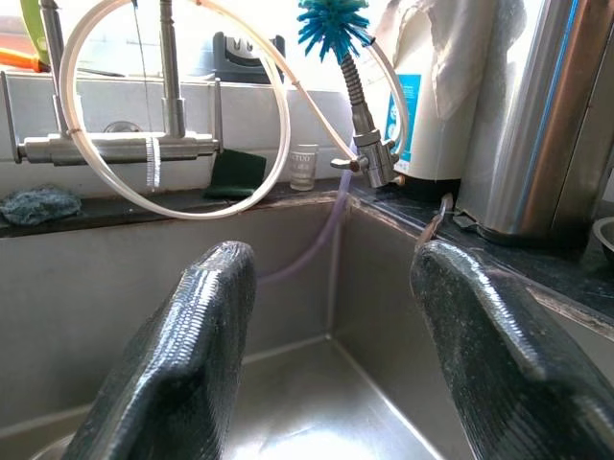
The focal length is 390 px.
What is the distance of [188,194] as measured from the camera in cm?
45.5

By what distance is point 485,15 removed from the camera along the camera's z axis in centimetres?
38.3

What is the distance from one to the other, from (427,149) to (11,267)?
452 millimetres

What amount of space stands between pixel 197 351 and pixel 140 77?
17.13 inches

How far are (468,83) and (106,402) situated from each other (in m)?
0.438

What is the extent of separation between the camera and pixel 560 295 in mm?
287

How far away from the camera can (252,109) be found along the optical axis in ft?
1.547

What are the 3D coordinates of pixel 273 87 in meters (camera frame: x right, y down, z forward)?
(-0.047, -0.180, 0.482)

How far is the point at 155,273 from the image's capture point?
16.71 inches

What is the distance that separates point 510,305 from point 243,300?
0.180 ft

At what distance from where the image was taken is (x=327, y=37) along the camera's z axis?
296 mm

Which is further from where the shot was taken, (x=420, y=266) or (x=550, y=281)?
(x=550, y=281)

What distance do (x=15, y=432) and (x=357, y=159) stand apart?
17.61 inches

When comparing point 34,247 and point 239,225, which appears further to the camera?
point 239,225

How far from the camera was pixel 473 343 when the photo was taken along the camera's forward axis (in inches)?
2.81

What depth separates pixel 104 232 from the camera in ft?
1.261

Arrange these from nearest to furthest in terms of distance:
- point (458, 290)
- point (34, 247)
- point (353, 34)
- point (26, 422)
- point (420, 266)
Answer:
1. point (458, 290)
2. point (420, 266)
3. point (353, 34)
4. point (34, 247)
5. point (26, 422)

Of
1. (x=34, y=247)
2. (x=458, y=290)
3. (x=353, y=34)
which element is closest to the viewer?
(x=458, y=290)

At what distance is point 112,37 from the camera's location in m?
0.395

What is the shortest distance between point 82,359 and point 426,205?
43.0cm

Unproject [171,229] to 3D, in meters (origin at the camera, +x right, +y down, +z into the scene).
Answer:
(-0.152, -0.001, 0.415)

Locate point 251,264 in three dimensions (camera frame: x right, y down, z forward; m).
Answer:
(-0.015, 0.009, 0.098)

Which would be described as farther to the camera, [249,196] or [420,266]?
[249,196]
